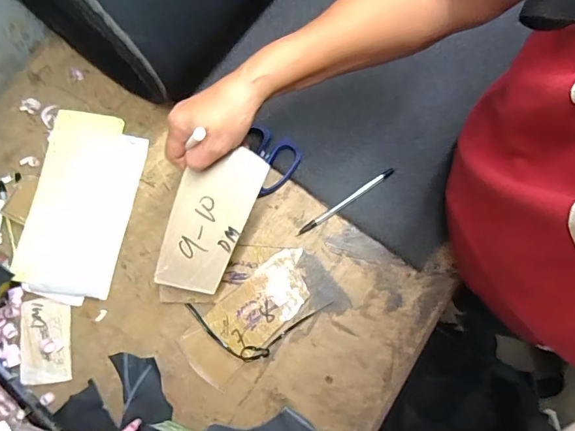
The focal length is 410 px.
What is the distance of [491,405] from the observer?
608mm

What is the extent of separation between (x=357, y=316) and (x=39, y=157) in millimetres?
439

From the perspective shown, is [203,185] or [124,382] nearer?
[203,185]

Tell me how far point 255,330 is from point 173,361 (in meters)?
0.099

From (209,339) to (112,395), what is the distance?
11.9cm

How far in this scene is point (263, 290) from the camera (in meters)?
0.478

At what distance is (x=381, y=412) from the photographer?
0.445m

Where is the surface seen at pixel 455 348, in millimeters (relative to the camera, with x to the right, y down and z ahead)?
(284, 224, 673)

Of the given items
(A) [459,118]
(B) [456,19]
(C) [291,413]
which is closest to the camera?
(B) [456,19]

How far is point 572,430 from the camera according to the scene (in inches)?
8.20

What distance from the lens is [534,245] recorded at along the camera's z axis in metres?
0.263

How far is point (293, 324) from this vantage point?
470 mm

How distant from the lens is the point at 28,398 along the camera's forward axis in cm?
46.4

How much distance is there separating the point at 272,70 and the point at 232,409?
0.357 meters

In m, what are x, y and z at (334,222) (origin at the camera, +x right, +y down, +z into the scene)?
(0.058, 0.008, 0.495)

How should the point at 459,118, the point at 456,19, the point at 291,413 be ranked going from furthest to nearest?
the point at 459,118 > the point at 291,413 > the point at 456,19

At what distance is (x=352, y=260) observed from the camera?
0.486 metres

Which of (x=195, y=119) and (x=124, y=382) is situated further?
(x=124, y=382)

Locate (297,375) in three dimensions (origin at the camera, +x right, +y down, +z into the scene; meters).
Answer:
(0.012, 0.180, 0.460)

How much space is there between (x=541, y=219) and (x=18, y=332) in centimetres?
53.6

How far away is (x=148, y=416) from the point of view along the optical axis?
0.447 meters

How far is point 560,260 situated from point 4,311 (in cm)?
55.1

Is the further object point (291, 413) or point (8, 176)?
point (8, 176)
